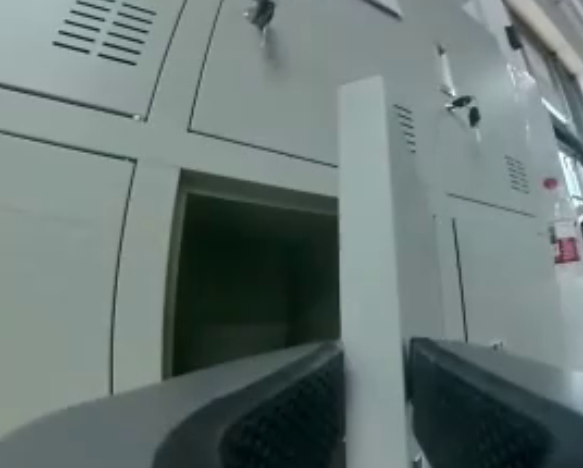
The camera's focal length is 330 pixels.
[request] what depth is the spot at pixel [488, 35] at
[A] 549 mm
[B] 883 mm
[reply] [A] 549 mm
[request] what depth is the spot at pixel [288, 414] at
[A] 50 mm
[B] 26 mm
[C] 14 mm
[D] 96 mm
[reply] [D] 96 mm
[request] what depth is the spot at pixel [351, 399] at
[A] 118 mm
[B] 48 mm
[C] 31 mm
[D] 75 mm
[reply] [A] 118 mm
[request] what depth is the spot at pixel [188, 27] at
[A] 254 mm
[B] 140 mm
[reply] [A] 254 mm
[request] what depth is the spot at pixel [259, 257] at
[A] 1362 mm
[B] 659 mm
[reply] [B] 659 mm
